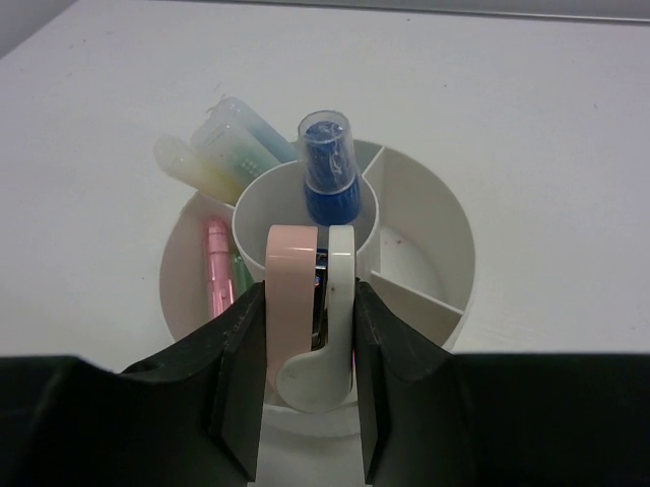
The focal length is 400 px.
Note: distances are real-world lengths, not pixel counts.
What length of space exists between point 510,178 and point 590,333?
13.5 cm

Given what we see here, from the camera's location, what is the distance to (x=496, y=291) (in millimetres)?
267

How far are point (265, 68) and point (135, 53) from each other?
0.185 m

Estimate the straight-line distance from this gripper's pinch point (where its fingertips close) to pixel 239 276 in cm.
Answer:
7.9

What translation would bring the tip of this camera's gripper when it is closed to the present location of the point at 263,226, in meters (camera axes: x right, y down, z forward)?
(-0.023, -0.026, 0.032)

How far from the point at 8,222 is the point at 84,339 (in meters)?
0.160

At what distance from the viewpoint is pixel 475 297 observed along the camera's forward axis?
266 mm

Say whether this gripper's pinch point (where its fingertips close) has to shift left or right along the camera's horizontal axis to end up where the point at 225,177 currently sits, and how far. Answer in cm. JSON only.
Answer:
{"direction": "left", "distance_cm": 4.3}

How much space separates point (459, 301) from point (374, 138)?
0.720 ft

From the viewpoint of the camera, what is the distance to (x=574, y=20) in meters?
0.464

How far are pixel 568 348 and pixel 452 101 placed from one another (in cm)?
24.9

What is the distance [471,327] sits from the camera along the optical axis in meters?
0.255

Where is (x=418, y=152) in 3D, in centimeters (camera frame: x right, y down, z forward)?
(7.9, -8.0, 34.9)

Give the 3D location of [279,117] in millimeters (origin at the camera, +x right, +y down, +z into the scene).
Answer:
(-49, -127, 397)

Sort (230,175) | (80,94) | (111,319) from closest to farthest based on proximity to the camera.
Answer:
(230,175), (111,319), (80,94)

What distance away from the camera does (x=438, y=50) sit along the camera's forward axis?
1.436ft

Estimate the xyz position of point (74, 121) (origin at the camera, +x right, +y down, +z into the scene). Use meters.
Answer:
(-0.276, -0.134, 0.428)

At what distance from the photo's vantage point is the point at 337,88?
1.358 feet

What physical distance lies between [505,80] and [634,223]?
7.48 inches

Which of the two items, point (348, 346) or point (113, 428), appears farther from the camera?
point (348, 346)

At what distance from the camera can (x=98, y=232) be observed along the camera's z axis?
0.333 metres

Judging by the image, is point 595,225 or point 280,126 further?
point 280,126

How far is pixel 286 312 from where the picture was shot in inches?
5.11

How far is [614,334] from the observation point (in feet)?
0.796

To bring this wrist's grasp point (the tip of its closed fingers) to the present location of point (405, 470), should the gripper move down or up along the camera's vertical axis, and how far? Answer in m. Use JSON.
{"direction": "down", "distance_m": 0.018}

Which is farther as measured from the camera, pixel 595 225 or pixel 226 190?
pixel 595 225

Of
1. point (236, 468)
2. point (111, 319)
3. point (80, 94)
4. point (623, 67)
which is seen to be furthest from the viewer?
point (80, 94)
